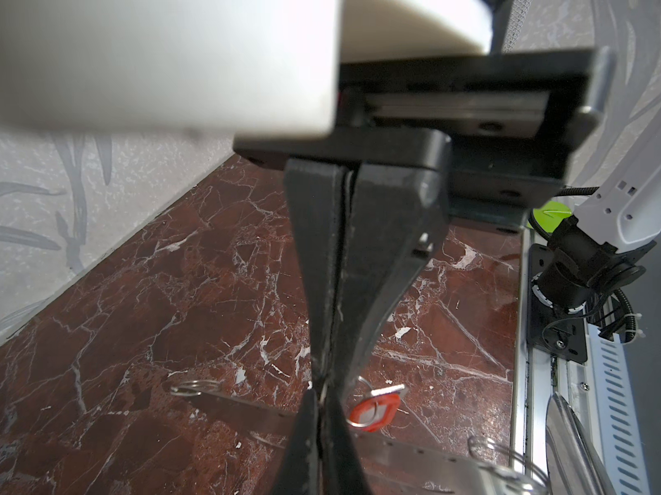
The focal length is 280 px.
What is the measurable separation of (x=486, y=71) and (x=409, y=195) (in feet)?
0.10

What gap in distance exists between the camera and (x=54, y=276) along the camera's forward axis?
49.4 cm

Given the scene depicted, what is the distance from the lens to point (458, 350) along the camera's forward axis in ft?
1.35

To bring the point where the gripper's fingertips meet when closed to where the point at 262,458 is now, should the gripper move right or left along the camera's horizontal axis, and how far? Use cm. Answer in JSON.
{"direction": "left", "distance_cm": 7.7}

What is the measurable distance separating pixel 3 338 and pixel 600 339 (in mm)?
916

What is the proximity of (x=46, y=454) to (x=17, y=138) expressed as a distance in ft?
1.37

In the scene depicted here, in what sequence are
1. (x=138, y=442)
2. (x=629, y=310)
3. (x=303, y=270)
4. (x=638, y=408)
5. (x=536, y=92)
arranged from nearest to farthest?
(x=536, y=92), (x=303, y=270), (x=138, y=442), (x=638, y=408), (x=629, y=310)

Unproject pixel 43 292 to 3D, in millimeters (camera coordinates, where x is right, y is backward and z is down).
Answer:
(-514, -482, 76)

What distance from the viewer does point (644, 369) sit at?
391mm

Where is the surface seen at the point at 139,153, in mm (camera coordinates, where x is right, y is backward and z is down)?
(-403, -572, -186)

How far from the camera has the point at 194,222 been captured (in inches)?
23.16

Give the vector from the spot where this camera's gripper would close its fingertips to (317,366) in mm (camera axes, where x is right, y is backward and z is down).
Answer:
(-1, -2, -12)

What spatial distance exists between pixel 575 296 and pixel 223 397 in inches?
20.00

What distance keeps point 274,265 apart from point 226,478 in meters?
0.29

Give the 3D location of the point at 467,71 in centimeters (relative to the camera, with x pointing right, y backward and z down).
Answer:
(3.2, -6.7, -3.9)

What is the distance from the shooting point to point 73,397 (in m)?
0.37

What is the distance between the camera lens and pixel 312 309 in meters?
0.09

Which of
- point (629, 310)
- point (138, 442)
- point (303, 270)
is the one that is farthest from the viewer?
point (629, 310)

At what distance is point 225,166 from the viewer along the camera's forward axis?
28.53 inches

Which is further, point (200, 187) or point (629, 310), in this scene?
point (200, 187)

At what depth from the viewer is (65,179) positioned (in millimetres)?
472

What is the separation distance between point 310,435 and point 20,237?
626 millimetres

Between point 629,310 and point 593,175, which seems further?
point 593,175

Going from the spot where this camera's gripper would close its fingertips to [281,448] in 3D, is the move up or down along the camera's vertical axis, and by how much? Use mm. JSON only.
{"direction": "down", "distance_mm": 177}

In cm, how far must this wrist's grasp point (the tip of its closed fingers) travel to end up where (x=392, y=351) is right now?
34.2

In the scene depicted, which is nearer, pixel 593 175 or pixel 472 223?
pixel 472 223

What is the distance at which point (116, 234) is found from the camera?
0.57m
